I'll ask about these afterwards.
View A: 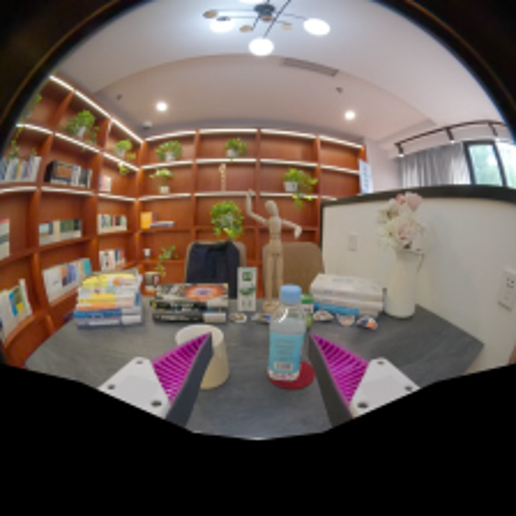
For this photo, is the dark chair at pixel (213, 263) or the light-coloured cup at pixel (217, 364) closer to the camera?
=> light-coloured cup
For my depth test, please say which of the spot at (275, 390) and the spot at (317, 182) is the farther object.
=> spot at (317, 182)
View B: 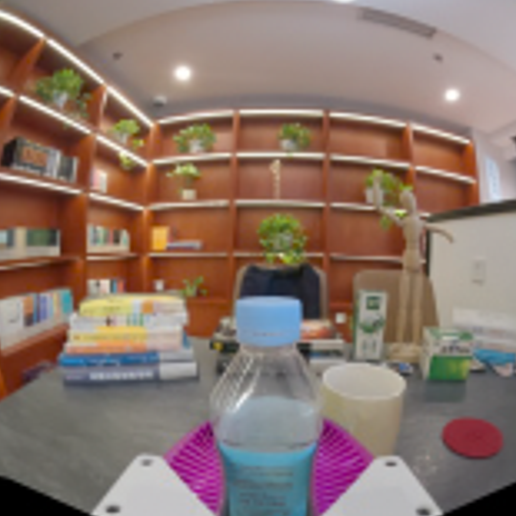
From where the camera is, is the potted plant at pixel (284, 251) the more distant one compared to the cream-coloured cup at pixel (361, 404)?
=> yes
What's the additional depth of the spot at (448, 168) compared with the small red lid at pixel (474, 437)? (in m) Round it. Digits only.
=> 2.3
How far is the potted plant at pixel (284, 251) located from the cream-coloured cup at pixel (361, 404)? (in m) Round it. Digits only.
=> 2.2
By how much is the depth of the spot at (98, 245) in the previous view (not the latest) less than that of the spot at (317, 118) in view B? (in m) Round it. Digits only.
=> 1.0
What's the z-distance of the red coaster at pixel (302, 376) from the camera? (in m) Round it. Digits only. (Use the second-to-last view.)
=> 0.3
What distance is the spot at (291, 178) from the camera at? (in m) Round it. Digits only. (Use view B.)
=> 2.6
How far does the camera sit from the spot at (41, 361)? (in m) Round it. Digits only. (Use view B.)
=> 1.4
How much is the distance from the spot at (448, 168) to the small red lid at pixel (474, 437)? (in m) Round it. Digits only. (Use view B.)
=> 3.1
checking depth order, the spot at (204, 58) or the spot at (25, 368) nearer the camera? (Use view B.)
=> spot at (25, 368)
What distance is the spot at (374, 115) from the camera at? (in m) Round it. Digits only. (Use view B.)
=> 2.4
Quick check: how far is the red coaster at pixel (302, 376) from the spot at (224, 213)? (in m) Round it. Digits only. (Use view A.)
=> 2.2
